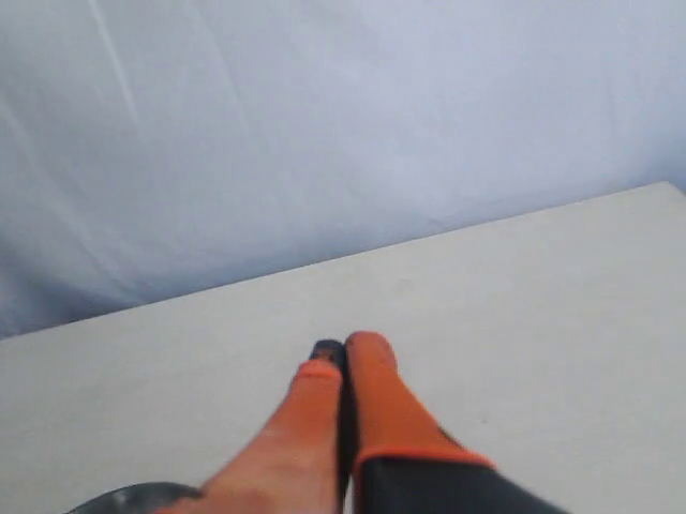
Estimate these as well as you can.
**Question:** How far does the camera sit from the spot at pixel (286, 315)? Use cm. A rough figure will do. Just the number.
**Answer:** 67

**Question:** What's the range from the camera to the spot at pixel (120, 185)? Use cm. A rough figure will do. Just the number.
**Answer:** 70

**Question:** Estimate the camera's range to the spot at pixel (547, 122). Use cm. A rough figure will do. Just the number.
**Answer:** 66

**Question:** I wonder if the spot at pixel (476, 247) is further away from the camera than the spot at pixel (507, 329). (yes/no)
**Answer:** yes

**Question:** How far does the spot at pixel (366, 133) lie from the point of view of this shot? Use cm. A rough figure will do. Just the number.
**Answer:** 66

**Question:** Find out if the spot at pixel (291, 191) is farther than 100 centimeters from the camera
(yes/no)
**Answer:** no

